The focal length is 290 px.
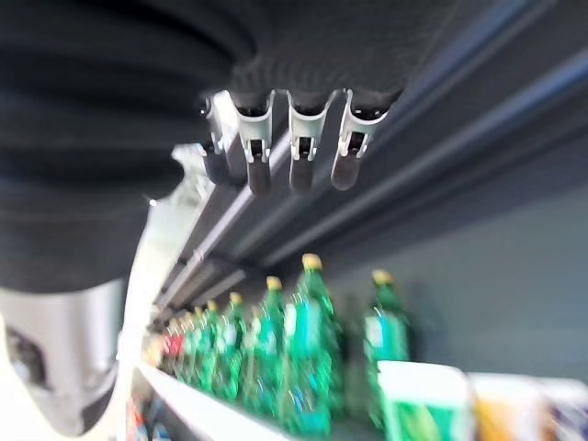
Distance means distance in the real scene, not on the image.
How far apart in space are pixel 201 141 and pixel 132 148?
0.015 metres

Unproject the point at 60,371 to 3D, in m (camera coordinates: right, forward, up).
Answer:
(-0.105, 0.138, -0.065)

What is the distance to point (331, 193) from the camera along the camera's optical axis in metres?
0.547

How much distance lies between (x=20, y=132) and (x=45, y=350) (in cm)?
11.6

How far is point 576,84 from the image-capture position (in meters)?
0.231

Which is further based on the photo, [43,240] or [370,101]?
[370,101]

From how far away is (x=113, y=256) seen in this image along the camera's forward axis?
0.098 metres

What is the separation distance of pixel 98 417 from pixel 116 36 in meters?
0.265

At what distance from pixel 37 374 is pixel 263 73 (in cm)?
16.8

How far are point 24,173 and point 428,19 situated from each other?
8.8cm

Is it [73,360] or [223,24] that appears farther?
[73,360]

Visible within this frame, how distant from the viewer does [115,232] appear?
3.51 inches

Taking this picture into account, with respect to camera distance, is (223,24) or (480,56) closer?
(223,24)

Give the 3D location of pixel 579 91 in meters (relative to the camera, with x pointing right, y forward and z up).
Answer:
(0.246, 0.233, 0.118)

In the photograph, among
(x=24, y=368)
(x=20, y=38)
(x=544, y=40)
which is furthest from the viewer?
(x=544, y=40)

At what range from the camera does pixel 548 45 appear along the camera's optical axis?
217 mm

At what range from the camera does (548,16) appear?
0.670ft

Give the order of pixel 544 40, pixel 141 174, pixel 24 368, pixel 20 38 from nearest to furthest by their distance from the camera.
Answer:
pixel 20 38 < pixel 141 174 < pixel 24 368 < pixel 544 40

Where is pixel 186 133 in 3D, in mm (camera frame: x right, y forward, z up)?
(-21, 65, 23)

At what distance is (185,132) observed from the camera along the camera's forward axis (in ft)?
0.213

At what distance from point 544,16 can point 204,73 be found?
0.284 meters

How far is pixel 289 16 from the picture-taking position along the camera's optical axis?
5.3 centimetres

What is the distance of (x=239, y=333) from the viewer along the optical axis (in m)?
0.736
